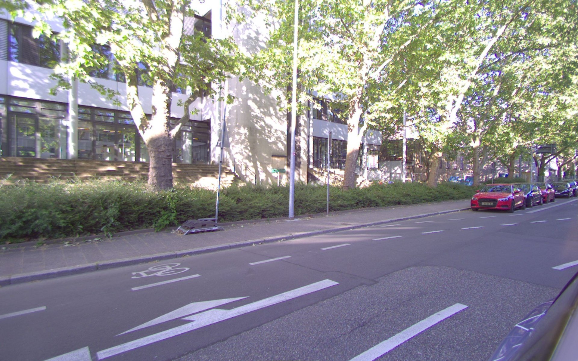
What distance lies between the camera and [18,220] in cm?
614

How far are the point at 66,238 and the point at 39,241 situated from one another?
0.46 meters

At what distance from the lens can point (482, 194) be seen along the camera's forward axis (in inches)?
602

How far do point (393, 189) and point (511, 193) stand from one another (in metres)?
5.50

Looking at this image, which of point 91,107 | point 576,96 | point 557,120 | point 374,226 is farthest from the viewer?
point 557,120

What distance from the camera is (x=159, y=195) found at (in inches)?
323

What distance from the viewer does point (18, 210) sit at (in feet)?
20.2

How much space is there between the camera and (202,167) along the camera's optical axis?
57.6ft

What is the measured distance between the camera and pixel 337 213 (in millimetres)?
12257

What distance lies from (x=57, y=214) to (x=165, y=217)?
2.27 meters

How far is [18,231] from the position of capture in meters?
6.13

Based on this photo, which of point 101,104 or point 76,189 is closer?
point 76,189

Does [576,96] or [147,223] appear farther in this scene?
[576,96]

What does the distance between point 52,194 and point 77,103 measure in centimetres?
1339

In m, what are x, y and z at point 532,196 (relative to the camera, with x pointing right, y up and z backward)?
(14.64, -1.13, -17.70)

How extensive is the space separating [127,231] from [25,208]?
202cm

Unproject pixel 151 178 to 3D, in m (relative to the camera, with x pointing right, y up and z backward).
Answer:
(-3.82, -0.04, -8.52)

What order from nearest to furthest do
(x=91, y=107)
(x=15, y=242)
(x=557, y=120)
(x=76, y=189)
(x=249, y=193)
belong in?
1. (x=15, y=242)
2. (x=76, y=189)
3. (x=249, y=193)
4. (x=91, y=107)
5. (x=557, y=120)

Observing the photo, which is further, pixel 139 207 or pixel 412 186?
pixel 412 186

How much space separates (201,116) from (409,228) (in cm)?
1724

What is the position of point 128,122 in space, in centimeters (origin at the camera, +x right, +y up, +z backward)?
(-1382, 464, -2630)

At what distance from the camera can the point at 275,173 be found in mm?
20430

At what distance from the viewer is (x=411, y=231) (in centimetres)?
888
